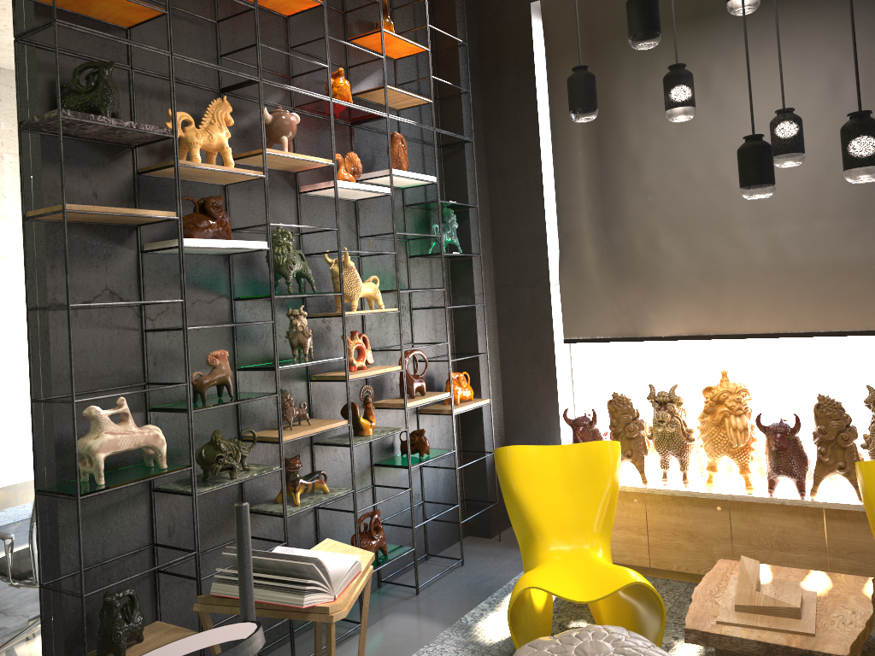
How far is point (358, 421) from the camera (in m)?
4.094
